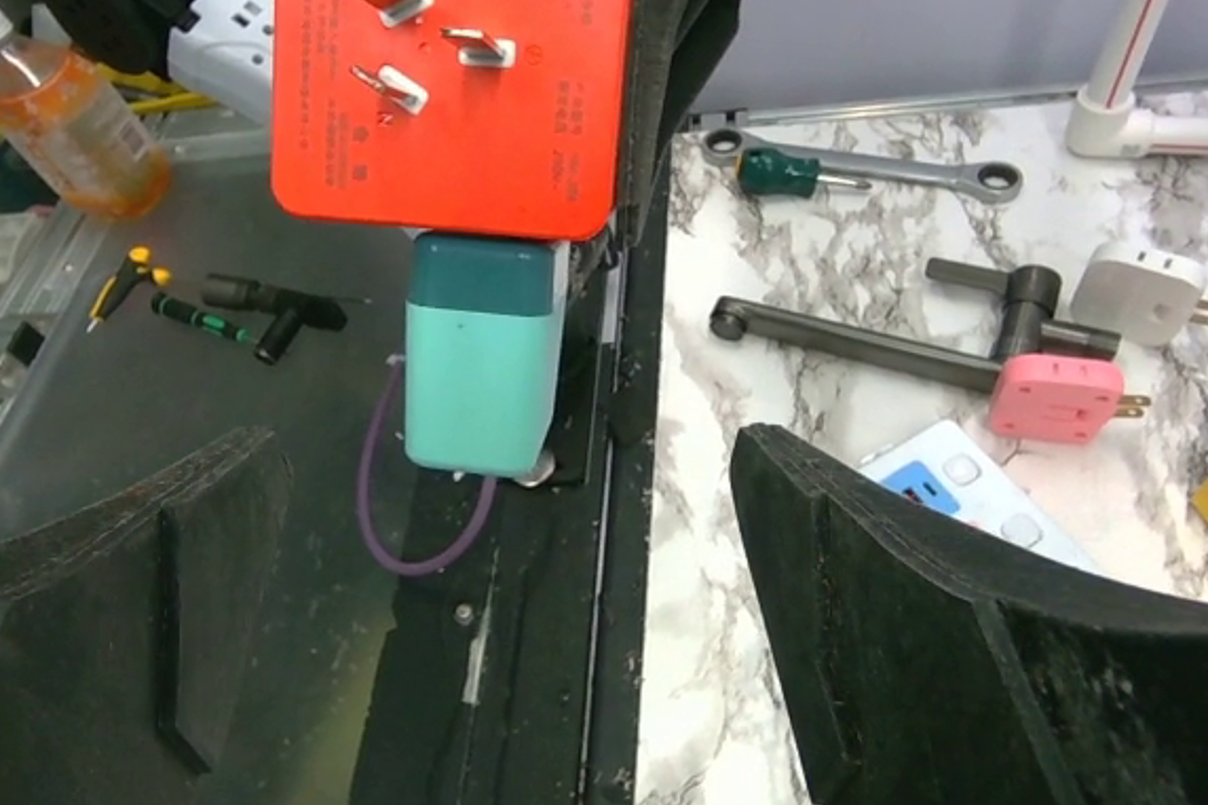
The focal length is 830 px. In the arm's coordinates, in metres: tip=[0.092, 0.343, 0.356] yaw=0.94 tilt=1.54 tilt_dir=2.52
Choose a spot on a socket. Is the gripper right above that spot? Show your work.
Socket: pixel (949, 467)
Where the gripper would land: (664, 788)
Error right in the picture ≈ 0.171 m
Error up in the picture ≈ 0.141 m
Picture right, in the arm's axes = (cos(yaw), sin(yaw)) = (cos(0.94), sin(0.94)) = (0.590, 0.808)
Picture up, in the arm's axes = (-sin(yaw), cos(yaw)) = (-0.808, 0.590)
Move = error right × picture right + error up × picture up = 0.171 × (0.590, 0.808) + 0.141 × (-0.808, 0.590) = (-0.013, 0.221) m
Goal = tip + move = (0.092, 0.343) + (-0.013, 0.221) = (0.079, 0.564) m
Length of the move = √((-0.013)² + 0.221²) = 0.221 m
Lined up (within 0.02 m)? 0.221 ≥ 0.02, so no
